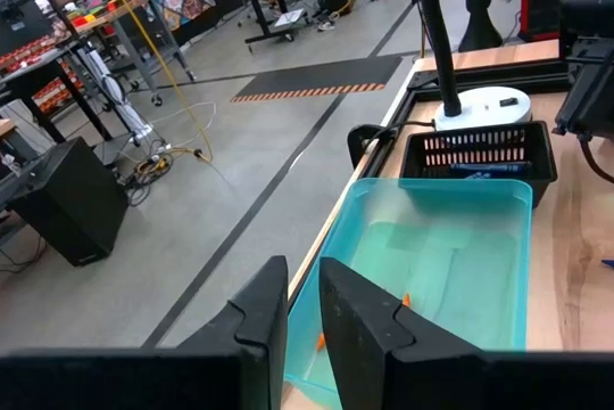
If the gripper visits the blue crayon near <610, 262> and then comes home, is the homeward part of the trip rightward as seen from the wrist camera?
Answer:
No.
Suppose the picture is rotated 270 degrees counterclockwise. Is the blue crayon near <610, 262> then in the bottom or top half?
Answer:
Bottom.
